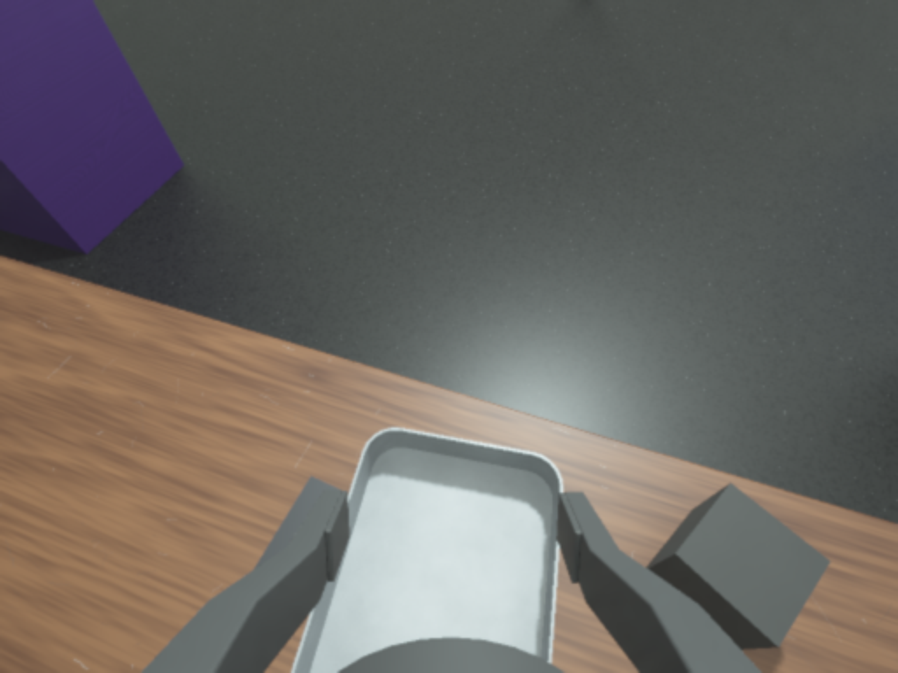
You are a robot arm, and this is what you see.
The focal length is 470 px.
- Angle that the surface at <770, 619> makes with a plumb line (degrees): 90°
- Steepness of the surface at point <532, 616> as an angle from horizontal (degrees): 0°
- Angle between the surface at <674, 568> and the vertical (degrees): 0°
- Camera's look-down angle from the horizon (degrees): 55°
